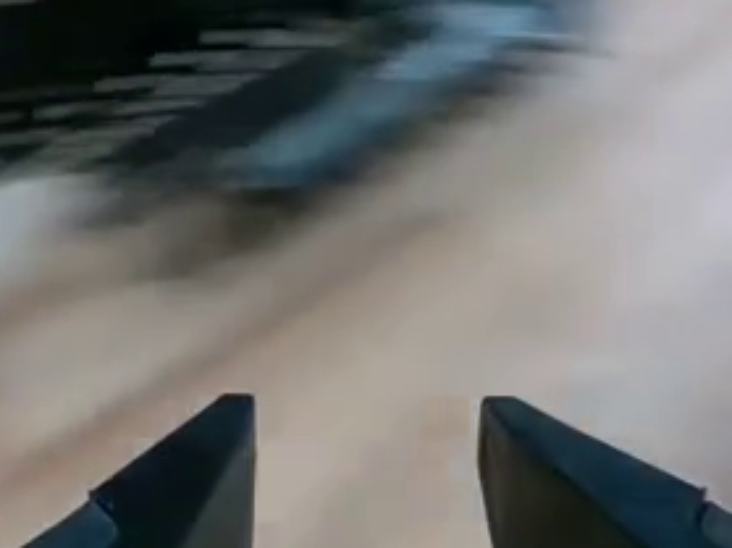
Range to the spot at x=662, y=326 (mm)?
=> 294
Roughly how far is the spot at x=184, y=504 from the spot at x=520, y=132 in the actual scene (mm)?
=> 319
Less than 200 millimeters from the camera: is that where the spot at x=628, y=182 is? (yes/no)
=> no
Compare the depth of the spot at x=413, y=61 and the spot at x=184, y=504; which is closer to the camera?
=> spot at x=184, y=504
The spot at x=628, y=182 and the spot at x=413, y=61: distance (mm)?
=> 98
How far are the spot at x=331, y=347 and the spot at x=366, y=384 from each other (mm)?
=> 18
